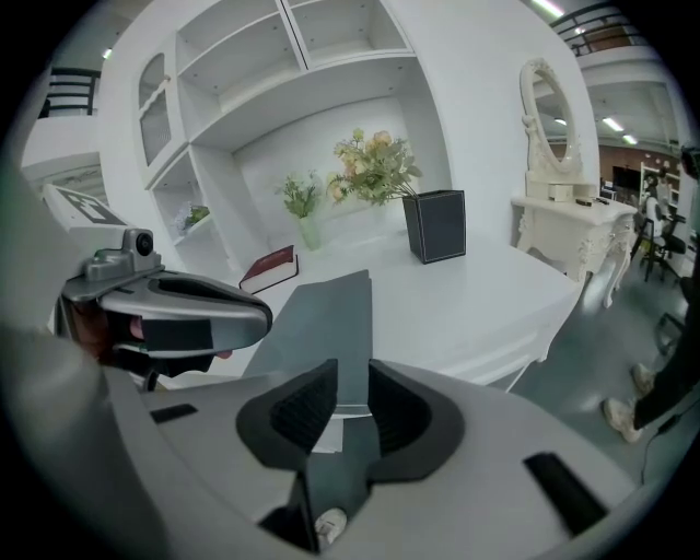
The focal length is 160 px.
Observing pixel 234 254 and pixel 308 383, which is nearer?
pixel 308 383

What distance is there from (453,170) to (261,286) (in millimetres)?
612

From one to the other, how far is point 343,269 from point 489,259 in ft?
0.971

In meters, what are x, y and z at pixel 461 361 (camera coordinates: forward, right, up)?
(0.134, 0.103, -0.079)

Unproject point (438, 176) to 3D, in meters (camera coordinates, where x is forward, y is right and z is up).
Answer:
(0.437, 0.263, 0.325)

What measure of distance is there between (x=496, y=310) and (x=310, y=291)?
0.286 metres

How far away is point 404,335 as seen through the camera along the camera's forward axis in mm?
182

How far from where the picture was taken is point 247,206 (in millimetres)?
578

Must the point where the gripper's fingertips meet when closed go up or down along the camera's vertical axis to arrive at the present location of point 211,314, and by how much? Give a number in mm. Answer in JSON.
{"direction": "up", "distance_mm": 34}

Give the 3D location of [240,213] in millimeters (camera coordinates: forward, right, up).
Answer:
(528, -430, 251)

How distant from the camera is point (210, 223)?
0.488 m

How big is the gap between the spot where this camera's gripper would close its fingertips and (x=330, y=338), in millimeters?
84

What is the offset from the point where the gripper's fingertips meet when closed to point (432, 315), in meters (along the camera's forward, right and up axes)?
(0.087, 0.105, 0.009)

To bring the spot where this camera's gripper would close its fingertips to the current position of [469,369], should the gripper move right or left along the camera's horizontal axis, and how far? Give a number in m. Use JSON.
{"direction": "right", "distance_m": 0.114}

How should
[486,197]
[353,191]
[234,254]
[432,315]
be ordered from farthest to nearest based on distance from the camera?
[486,197] > [234,254] > [353,191] > [432,315]

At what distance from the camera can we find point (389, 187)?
292 mm

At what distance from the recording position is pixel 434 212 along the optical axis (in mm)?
248

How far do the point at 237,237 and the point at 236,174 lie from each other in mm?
292

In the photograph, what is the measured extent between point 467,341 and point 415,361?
6.0 centimetres

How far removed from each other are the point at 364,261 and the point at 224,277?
2.366 ft

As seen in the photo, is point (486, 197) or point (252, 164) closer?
point (252, 164)

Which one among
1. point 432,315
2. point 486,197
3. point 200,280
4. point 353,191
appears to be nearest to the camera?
point 200,280

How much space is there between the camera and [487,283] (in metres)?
0.204

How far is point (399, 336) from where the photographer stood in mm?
183

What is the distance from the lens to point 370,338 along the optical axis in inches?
6.95

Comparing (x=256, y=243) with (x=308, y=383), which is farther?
(x=256, y=243)

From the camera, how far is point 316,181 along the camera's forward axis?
1.594 ft
